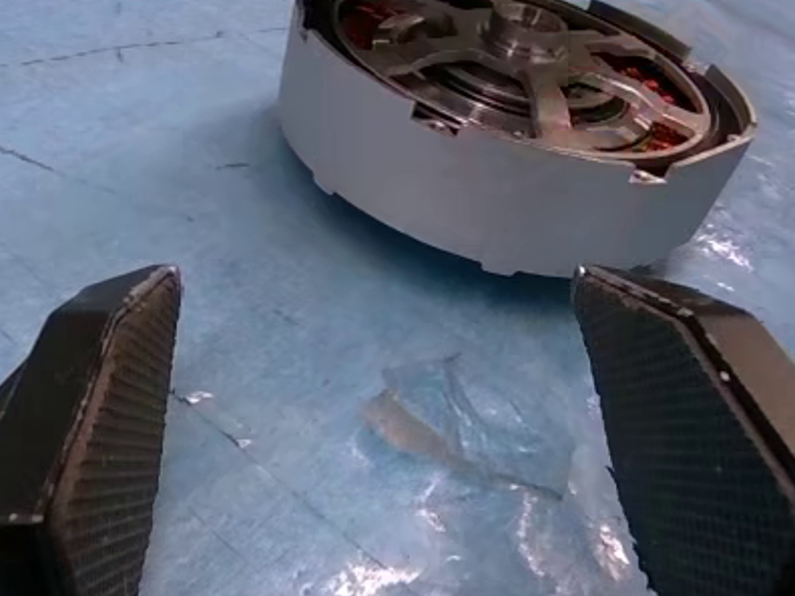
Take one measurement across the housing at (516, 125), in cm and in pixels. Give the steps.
Physical size: about 8.5 cm
Edges: (288, 44), (717, 198)
Apparent size = sqrt((717 - 288)^2 + (198 - 44)^2) = 456 px
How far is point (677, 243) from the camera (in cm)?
15.2
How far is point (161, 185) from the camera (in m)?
0.154
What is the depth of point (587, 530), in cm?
10.9
